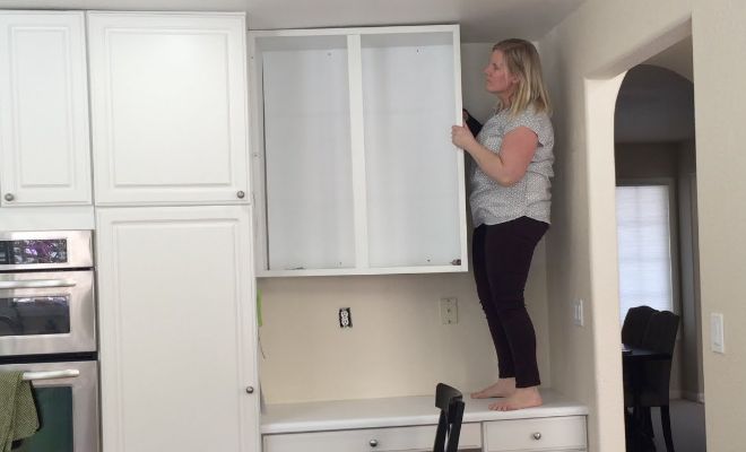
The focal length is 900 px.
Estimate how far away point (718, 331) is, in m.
2.281
